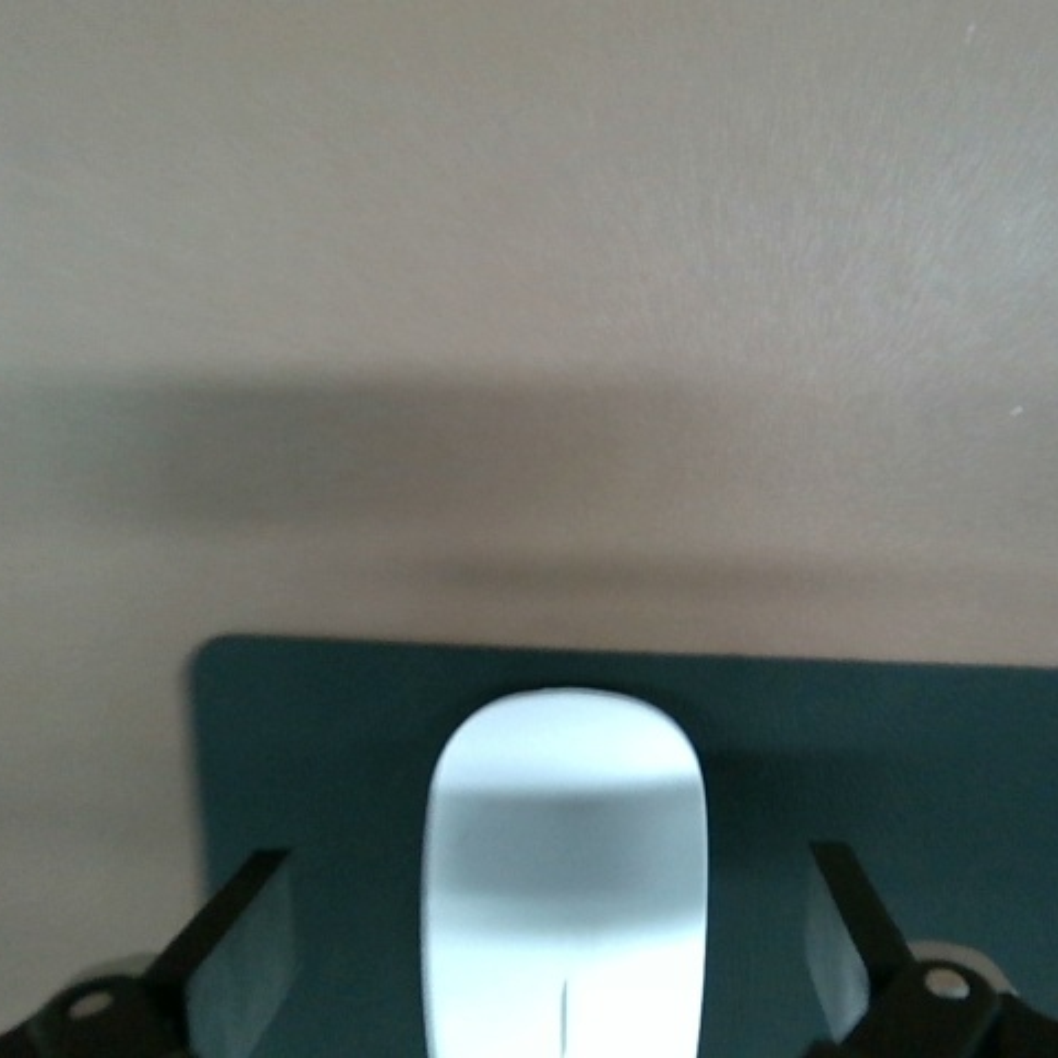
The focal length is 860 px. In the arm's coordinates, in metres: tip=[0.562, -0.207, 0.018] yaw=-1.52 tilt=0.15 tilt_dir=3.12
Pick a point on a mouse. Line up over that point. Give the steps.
Mouse: at (560, 860)
Spot straight below the gripper: (561, 823)
Gap right in the picture ≈ 0.000 m
Gap up in the picture ≈ -0.008 m
Picture right, in the arm's axes = (cos(yaw), sin(yaw)) = (cos(-1.52), sin(-1.52)) = (0.051, -0.999)
Picture up, in the arm's axes = (-sin(yaw), cos(yaw)) = (0.999, 0.051)
Move = gap right × picture right + gap up × picture up = 0.000 × (0.051, -0.999) + (-0.008) × (0.999, 0.051) = (-0.008, 0.000) m
Target = tip + move = (0.562, -0.207) + (-0.008, 0.000) = (0.554, -0.207) m
Length of the move = √((-0.008)² + 0.000²) = 0.008 m
Lined up already (within 0.02 m)? 0.008 < 0.02, so yes
